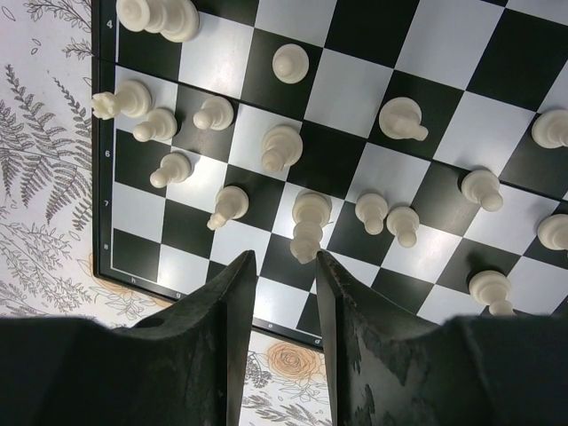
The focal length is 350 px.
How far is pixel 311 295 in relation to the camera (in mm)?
208

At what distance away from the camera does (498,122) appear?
0.150m

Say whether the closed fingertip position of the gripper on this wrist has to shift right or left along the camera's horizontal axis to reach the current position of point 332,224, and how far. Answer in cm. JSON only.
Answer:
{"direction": "right", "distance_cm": 2.6}

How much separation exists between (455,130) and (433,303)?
98mm

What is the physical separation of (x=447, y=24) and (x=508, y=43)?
0.025 meters

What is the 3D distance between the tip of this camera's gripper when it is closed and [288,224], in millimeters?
43

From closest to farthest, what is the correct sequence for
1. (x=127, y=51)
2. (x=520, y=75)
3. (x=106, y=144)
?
(x=520, y=75) → (x=127, y=51) → (x=106, y=144)

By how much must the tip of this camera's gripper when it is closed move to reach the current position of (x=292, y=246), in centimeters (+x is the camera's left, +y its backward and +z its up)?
(-0.4, -0.6, 0.6)

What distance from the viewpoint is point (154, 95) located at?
0.171 meters

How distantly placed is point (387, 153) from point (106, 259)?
0.184m

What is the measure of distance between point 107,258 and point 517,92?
24.0cm

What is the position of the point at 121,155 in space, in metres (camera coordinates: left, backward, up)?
(0.091, -0.189, 0.033)

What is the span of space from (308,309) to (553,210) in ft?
0.451

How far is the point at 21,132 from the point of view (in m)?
0.212

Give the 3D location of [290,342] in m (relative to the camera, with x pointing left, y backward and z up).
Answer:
(-0.002, -0.229, -0.083)

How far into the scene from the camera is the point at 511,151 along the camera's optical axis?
0.154m

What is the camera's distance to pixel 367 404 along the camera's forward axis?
0.214 feet

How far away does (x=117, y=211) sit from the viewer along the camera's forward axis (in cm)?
20.6

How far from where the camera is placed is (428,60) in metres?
0.144

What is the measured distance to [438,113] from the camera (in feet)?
0.499

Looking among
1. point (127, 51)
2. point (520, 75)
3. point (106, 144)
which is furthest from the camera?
point (106, 144)

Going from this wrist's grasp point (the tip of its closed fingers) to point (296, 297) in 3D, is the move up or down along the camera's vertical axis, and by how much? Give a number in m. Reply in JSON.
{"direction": "down", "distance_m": 0.030}

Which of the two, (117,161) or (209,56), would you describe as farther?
(117,161)

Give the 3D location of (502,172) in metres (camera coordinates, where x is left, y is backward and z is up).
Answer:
(-0.099, -0.159, 0.020)

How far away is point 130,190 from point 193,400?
0.160 metres

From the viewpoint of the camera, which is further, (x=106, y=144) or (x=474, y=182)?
(x=106, y=144)

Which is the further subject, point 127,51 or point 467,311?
point 467,311
